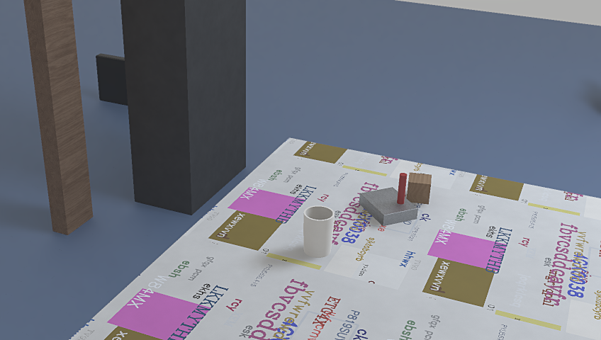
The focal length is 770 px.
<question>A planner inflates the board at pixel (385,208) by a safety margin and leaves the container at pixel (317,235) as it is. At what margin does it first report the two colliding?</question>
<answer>10.7 cm</answer>
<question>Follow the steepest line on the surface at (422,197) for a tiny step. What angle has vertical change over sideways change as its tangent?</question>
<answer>90 degrees</answer>
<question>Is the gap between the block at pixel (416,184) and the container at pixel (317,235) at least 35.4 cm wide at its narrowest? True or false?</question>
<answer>false</answer>
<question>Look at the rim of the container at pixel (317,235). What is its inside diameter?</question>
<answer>3.9 cm</answer>
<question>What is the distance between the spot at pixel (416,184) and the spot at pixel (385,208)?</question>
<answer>8.0 cm</answer>
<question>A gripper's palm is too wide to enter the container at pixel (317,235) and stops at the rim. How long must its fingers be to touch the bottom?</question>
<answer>6.0 cm</answer>
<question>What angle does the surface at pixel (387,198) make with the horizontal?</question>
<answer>0 degrees</answer>
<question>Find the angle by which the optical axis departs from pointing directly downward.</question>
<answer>64 degrees</answer>
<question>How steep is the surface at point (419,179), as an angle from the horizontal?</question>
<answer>1 degree</answer>
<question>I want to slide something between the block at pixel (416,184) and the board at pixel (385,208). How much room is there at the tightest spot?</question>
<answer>1.4 cm</answer>
